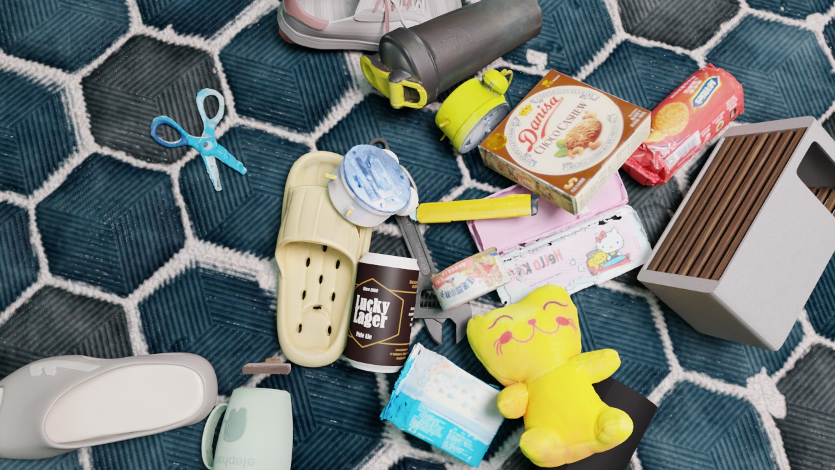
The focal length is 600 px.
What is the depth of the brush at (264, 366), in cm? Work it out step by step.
Opposite edges: (243, 366), (291, 366)
Actual span across the line of sight ≈ 5.1 cm
Span in the image = 291 − 243 = 48 px
Depth = focal length × actual span ÷ span in the image = 600 × 5.1 ÷ 48 = 63.8 cm
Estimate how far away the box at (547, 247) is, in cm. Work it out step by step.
Opposite edges: (496, 289), (649, 240)
Actual span across the line of sight ≈ 19.6 cm
Span in the image = √((649 − 496)² + (289 − 240)²) = 161 px
Depth = focal length × actual span ÷ span in the image = 600 × 19.6 ÷ 161 = 73.0 cm
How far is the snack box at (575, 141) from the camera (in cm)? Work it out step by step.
Opposite edges: (478, 149), (650, 113)
Actual span across the line of sight ≈ 20.8 cm
Span in the image = √((650 − 478)² + (149 − 113)²) = 176 px
Depth = focal length × actual span ÷ span in the image = 600 × 20.8 ÷ 176 = 70.9 cm
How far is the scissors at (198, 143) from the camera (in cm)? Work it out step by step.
Opposite edges: (197, 92), (246, 173)
Actual span across the line of sight ≈ 11.7 cm
Span in the image = √((246 − 197)² + (173 − 92)²) = 95 px
Depth = focal length × actual span ÷ span in the image = 600 × 11.7 ÷ 95 = 73.9 cm
